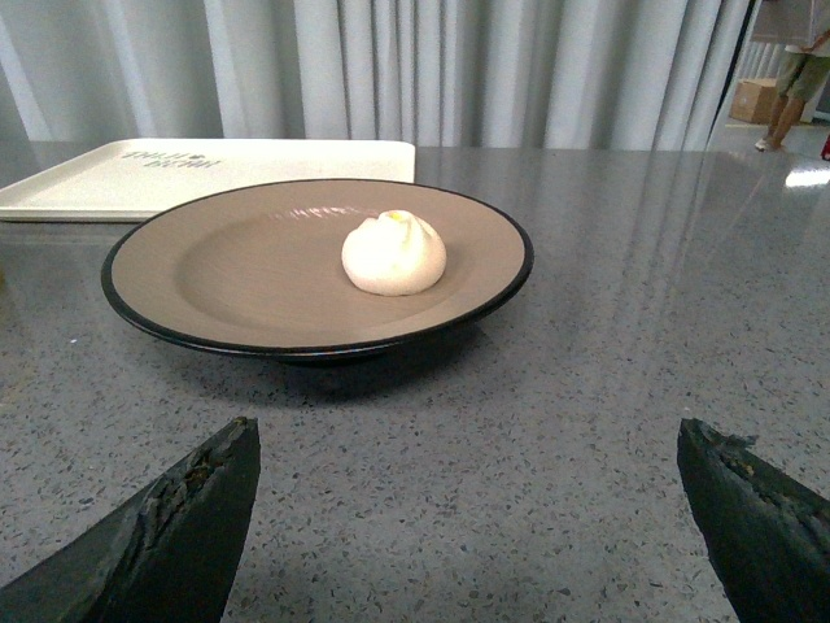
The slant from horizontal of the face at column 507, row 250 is 23°.
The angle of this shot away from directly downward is 61°.
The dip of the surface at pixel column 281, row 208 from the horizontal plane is 36°.
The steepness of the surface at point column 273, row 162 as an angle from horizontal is 3°.
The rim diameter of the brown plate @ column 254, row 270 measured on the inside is 8 in.
